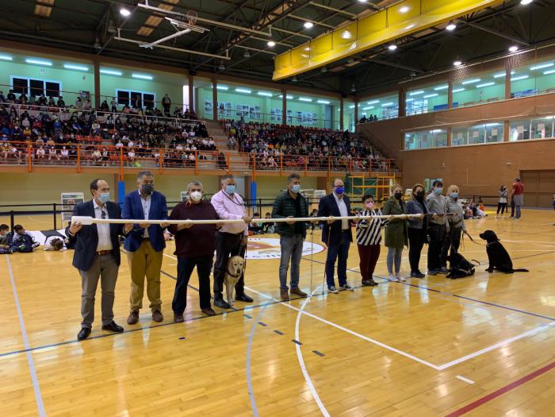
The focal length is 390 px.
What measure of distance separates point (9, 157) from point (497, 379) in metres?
20.3

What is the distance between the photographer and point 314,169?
25.7 metres

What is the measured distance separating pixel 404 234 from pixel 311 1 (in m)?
14.6

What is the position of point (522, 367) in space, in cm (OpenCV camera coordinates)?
(237, 153, 376)

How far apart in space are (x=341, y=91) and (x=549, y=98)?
56.4 feet

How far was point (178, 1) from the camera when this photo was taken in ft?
64.7

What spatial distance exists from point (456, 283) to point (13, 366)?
663 centimetres

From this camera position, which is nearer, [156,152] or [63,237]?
[63,237]

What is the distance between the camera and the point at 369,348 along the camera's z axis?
13.8 ft

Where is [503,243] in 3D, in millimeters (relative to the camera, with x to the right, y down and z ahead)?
(6569, 1012, 11305)

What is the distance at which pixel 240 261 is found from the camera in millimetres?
5445

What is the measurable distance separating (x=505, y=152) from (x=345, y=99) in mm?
15465

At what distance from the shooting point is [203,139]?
81.8 ft

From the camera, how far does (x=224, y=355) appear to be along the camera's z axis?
4.02 m

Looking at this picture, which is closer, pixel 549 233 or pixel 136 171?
pixel 549 233

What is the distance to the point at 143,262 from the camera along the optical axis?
4902mm

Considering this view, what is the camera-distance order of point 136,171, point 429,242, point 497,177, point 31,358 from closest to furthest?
point 31,358 → point 429,242 → point 136,171 → point 497,177

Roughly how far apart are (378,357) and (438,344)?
821mm

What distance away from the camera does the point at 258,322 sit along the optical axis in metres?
4.98

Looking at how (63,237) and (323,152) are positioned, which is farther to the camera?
(323,152)

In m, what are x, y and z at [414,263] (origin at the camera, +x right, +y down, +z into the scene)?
(2.62, 1.05, 7.45)

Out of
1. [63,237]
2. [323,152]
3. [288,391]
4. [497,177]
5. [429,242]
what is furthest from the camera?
[323,152]

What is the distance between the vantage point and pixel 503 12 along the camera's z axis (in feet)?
70.3
